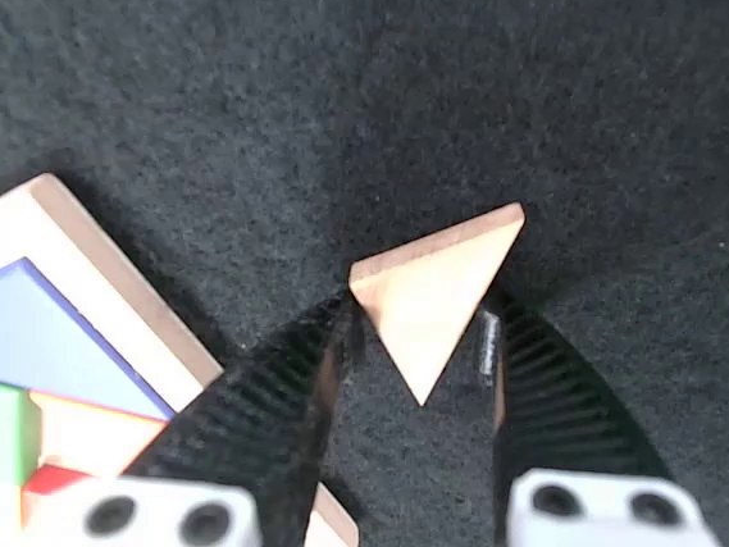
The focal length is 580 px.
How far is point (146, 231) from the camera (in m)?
0.120
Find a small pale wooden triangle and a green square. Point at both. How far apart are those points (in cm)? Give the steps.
Small pale wooden triangle: pixel (419, 290), depth ≈ 11.7 cm
Green square: pixel (21, 425), depth ≈ 13.4 cm
Offset across the image ≈ 9.7 cm
Depth offset = 13.4 - 11.7 = 1.7 cm
Distance = √(offset across the image² + depth offset²) = √(9.7² + 1.7²) = 9.8 cm
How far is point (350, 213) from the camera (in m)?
0.115
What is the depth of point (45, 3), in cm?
9.8
